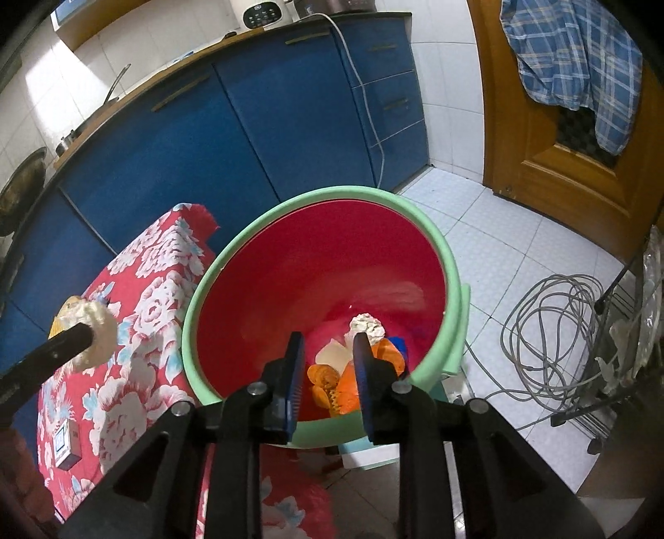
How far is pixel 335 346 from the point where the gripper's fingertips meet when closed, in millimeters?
295

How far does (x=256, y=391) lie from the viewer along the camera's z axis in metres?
0.076

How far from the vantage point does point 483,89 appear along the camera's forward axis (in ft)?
1.955

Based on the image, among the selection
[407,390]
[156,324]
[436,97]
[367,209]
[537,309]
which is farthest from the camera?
[436,97]

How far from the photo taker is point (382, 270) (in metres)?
0.317

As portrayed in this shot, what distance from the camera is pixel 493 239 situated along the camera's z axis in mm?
781

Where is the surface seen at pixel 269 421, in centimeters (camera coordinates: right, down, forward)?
(-1.9, 4.5, 6.8)

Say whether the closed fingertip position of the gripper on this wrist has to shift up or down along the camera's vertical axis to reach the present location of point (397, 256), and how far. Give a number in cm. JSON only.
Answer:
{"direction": "up", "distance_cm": 5.7}

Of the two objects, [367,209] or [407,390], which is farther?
[367,209]

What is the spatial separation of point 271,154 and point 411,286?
21.95 inches

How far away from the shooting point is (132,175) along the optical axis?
1.414 feet

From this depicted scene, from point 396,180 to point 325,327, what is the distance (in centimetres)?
82.6

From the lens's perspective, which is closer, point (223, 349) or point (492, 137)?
point (223, 349)

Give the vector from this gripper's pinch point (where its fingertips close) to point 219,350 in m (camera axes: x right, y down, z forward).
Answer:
(-0.110, 0.038, 0.098)

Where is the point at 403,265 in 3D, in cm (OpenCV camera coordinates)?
(8.3, -1.0, 28.0)

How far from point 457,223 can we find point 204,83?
37.01 inches

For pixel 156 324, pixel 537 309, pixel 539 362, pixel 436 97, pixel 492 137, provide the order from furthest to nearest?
pixel 436 97
pixel 492 137
pixel 537 309
pixel 539 362
pixel 156 324

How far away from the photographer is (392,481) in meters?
0.449

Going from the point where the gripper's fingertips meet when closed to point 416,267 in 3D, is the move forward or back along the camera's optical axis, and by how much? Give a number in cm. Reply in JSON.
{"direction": "forward", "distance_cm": 12.7}

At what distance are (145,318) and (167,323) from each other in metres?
0.051

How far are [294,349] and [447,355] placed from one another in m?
0.101

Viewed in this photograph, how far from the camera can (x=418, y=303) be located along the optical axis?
0.968ft

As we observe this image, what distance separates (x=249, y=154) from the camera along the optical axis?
601 mm

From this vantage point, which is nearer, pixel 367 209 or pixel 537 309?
pixel 367 209

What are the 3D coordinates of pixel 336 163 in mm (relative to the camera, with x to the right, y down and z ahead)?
(21, -370, 793)

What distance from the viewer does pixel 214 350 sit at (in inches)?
8.63

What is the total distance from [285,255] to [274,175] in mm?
463
